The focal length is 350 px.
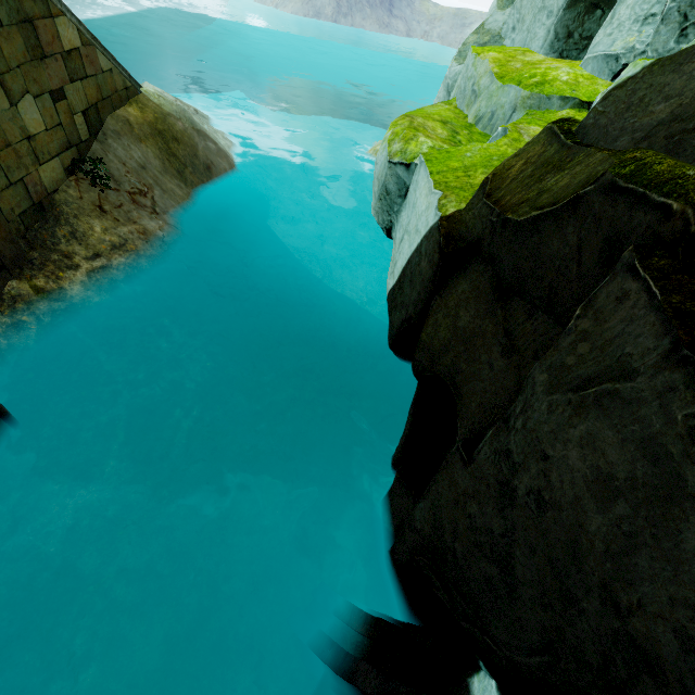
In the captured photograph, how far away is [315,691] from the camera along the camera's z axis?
2.96 meters

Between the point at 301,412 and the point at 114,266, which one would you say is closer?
the point at 301,412

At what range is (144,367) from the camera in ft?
16.3

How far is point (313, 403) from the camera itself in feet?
17.2

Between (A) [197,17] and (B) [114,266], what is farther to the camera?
(A) [197,17]

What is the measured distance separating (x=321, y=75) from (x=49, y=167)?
34058 millimetres

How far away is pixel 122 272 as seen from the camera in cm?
569

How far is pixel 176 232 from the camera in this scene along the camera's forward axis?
6.65 meters

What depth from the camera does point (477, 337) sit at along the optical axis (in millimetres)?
2654

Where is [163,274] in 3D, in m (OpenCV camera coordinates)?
(-3.19, -1.27, 6.03)

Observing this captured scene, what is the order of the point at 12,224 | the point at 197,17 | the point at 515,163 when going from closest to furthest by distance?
the point at 515,163 < the point at 12,224 < the point at 197,17

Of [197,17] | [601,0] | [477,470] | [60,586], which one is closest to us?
[477,470]

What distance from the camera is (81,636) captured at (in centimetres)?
315

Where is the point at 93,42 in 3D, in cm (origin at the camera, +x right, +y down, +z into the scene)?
(-428, -514, 586)

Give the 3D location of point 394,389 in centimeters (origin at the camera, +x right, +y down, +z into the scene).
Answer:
(77, 68, 566)

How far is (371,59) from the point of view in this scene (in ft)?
105

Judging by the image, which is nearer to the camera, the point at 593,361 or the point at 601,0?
the point at 593,361

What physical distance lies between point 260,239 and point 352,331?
326 cm

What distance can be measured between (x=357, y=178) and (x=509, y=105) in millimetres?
5971

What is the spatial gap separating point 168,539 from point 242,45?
137 feet

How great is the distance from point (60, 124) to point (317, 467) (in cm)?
651

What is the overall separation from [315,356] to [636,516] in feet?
16.3

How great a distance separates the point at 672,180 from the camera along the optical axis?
4.89 feet
